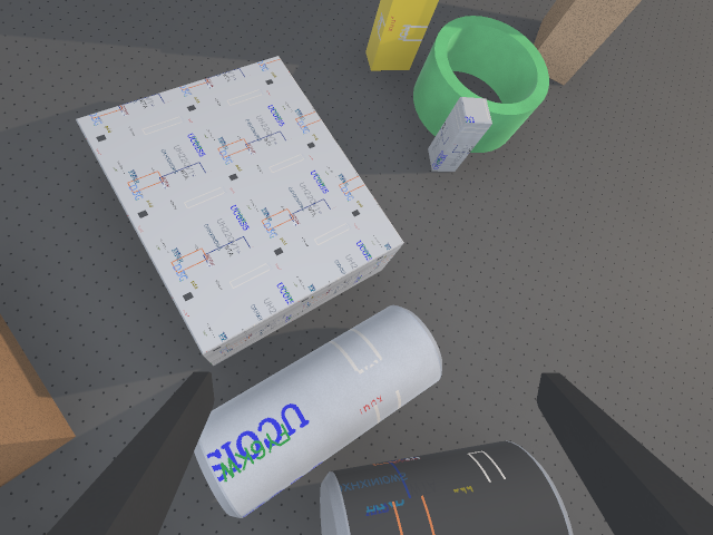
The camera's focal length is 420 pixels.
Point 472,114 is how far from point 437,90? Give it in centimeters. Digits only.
5.1
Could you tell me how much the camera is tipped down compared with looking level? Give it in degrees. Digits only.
67
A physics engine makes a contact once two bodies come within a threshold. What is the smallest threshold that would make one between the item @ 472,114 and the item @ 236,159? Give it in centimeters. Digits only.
8.4
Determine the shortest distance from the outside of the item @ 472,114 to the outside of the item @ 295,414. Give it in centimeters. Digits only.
12.8
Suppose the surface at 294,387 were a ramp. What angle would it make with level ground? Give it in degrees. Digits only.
33
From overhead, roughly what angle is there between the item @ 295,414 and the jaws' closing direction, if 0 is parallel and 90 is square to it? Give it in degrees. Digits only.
32
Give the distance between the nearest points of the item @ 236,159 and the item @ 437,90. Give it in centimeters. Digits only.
10.5
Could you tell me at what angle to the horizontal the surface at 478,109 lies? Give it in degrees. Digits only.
0
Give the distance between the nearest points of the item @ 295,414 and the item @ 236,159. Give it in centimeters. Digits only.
2.4
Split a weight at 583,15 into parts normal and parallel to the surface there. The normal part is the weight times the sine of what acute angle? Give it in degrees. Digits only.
0
